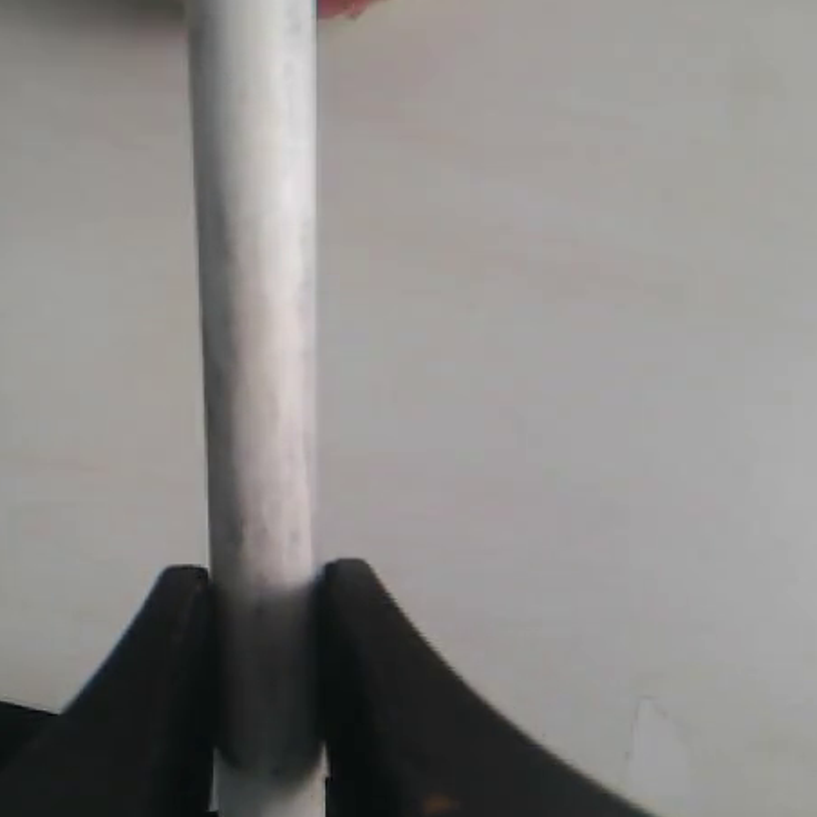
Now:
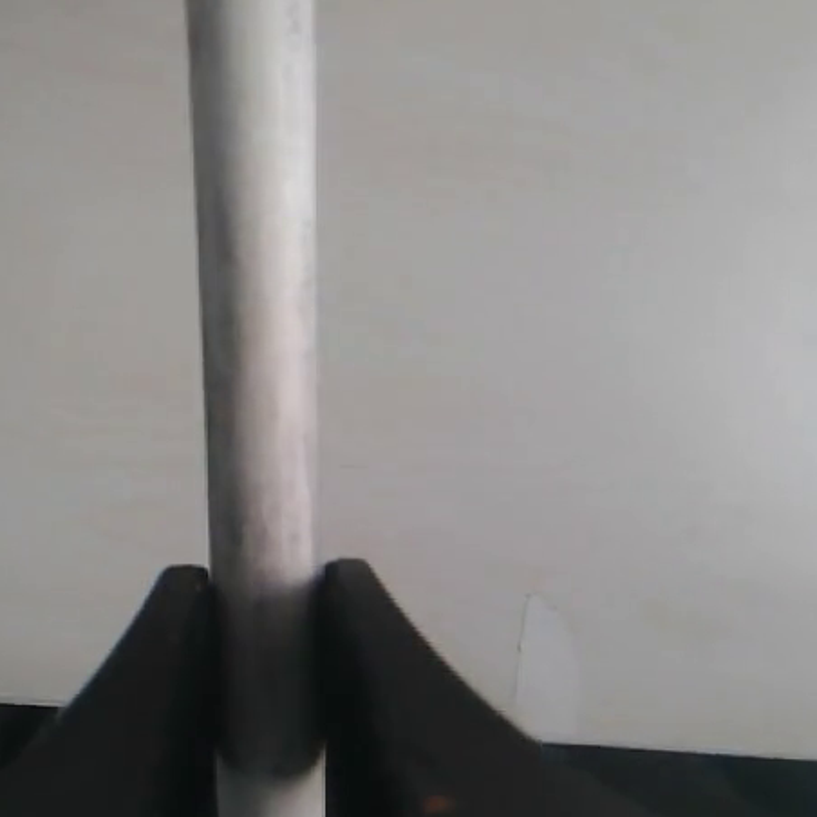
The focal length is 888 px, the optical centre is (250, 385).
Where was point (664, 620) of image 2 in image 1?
[777, 736]
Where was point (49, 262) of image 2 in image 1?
hidden
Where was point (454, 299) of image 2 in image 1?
[574, 396]
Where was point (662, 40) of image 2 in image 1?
[780, 180]
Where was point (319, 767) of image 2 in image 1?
moved
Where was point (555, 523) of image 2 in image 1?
[667, 622]
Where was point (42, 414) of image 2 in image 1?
[193, 465]
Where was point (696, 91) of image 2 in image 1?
[814, 226]
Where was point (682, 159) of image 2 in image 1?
[799, 286]
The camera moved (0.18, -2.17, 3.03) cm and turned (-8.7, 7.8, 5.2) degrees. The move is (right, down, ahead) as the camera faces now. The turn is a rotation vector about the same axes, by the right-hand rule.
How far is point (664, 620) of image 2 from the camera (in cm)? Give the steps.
Match in image 1: (777, 736)
Lens distortion: small
Without the rotation = (777, 736) rotated by (8.7, -7.8, -5.2) degrees = (628, 532)
Shift in y = 532 - 620 = -88 px
Pixels from centre = 532 - 385 = 147 px
Depth = (focal length * move down - pixels from centre * move ahead) / shift = (888 * (-2.17) - 147 * 3.03) / (-88) = (-1926.96 - 445.41) / (-88) = -2372.37 / (-88) = 27.0 cm
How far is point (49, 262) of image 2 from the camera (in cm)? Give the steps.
Match in image 1: hidden, so can't triangulate
Depth: about 23.8 cm
